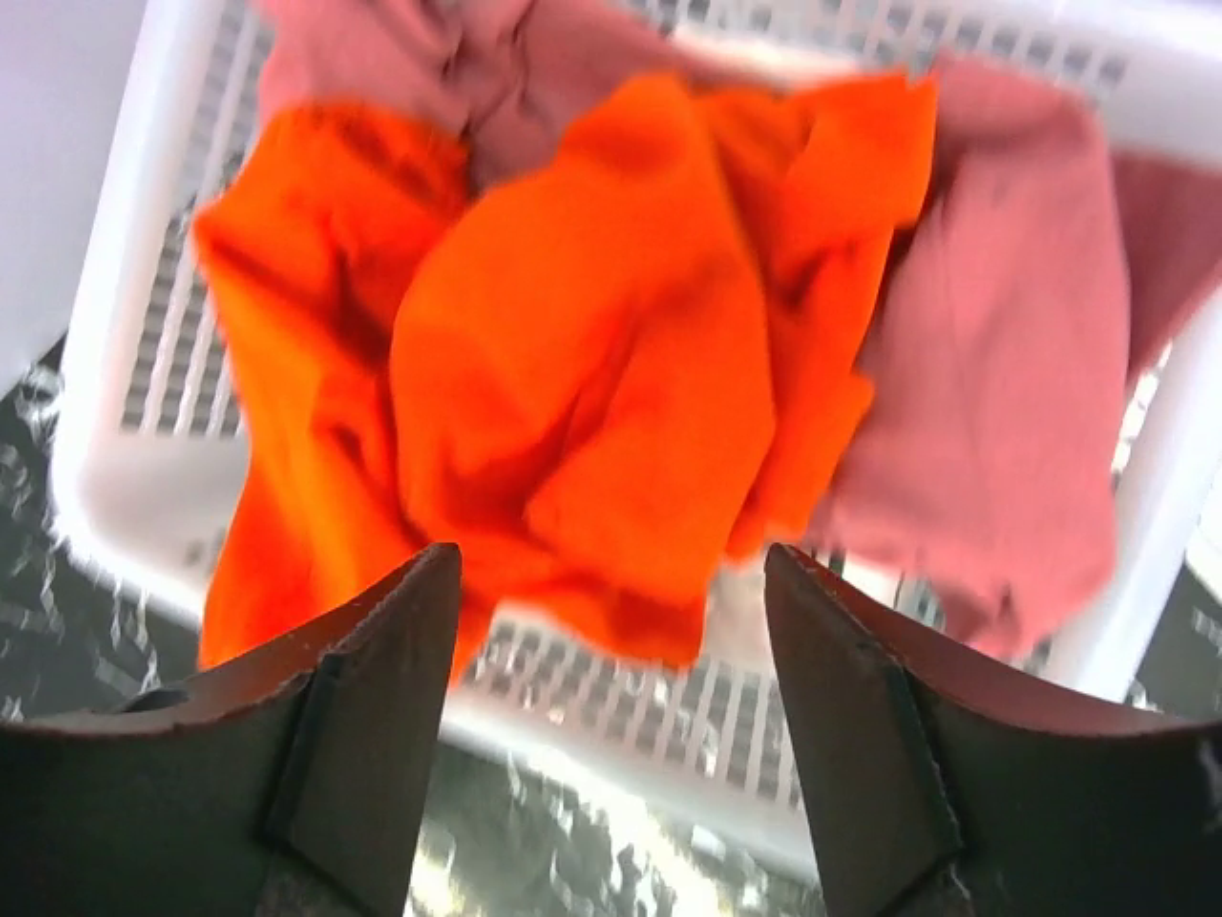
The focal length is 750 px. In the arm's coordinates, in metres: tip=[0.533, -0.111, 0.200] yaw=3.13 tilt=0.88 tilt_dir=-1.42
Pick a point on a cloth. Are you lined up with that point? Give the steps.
Cloth: at (587, 381)
Going straight down, the gripper lands at: (653, 535)
Gap right in the picture ≈ -0.019 m
Gap up in the picture ≈ 0.043 m
Picture right, in the arm's axes = (cos(yaw), sin(yaw)) = (cos(3.13), sin(3.13)) = (-1.000, 0.012)
Picture up, in the arm's axes = (-sin(yaw), cos(yaw)) = (-0.012, -1.000)
Move = gap right × picture right + gap up × picture up = -0.019 × (-1.000, 0.012) + 0.043 × (-0.012, -1.000) = (0.018, -0.043) m
Goal = tip + move = (0.533, -0.111) + (0.018, -0.043) = (0.551, -0.154) m
Length of the move = √(0.018² + (-0.043)²) = 0.047 m
Lined up (within 0.02 m)? 0.047 ≥ 0.02, so no
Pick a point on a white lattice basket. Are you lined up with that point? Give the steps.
White lattice basket: at (149, 449)
Going straight down, the gripper lands at: (653, 535)
Gap right in the picture ≈ -0.198 m
Gap up in the picture ≈ 0.026 m
Picture right, in the arm's axes = (cos(yaw), sin(yaw)) = (cos(3.13), sin(3.13)) = (-1.000, 0.012)
Picture up, in the arm's axes = (-sin(yaw), cos(yaw)) = (-0.012, -1.000)
Move = gap right × picture right + gap up × picture up = -0.198 × (-1.000, 0.012) + 0.026 × (-0.012, -1.000) = (0.198, -0.028) m
Goal = tip + move = (0.533, -0.111) + (0.198, -0.028) = (0.731, -0.139) m
Length of the move = √(0.198² + (-0.028)²) = 0.200 m
Lined up (within 0.02 m)? 0.200 ≥ 0.02, so no
